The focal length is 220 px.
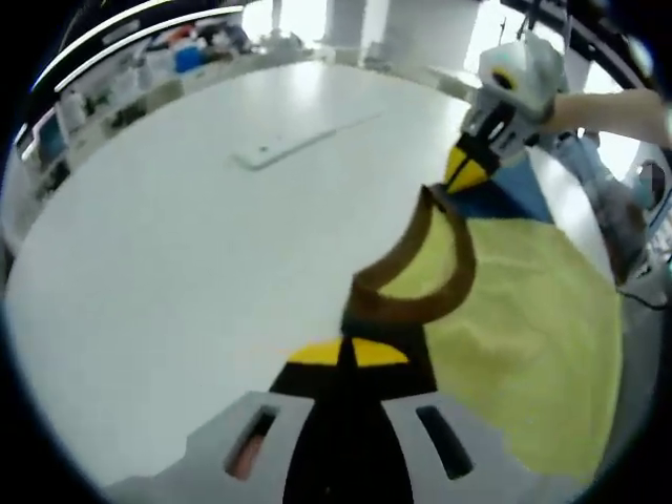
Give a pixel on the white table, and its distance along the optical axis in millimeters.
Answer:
[159,263], 132 millimeters

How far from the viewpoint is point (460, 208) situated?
0.647 feet

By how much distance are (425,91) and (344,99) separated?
1.167 ft

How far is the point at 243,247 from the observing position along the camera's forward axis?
5.95 inches

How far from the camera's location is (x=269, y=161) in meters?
0.22

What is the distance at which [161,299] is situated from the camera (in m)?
0.12

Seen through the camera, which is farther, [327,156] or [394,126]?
[394,126]

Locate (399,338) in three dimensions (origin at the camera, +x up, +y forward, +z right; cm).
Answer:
(-5.4, 12.1, 3.2)

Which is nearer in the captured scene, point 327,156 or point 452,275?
point 452,275

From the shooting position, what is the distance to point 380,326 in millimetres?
127

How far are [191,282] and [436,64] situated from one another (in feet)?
16.76

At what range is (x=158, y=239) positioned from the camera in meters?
0.14

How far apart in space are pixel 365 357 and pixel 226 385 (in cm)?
8.2

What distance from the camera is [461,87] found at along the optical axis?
1.45 metres

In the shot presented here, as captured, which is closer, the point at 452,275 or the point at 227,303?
the point at 227,303

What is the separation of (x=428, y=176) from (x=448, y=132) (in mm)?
185

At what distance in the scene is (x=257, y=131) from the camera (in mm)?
261

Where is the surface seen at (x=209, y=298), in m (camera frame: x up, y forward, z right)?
(-0.034, 0.124, -0.088)
